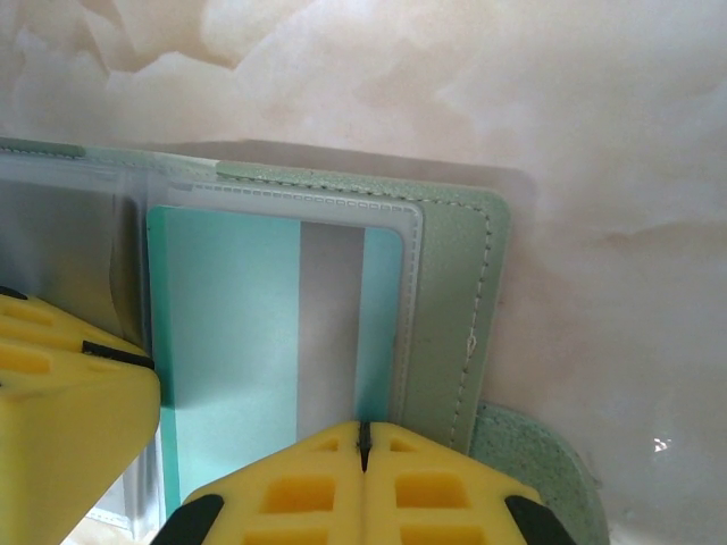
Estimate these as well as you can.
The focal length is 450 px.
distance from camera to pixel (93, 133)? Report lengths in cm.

approx. 11 centimetres

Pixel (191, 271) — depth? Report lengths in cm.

approx. 10 centimetres

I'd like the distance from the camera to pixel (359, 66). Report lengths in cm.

approx. 8 centimetres

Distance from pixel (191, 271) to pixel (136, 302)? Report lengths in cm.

approx. 2 centimetres

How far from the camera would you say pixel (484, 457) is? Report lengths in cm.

approx. 9 centimetres

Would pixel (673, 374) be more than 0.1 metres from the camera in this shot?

nope

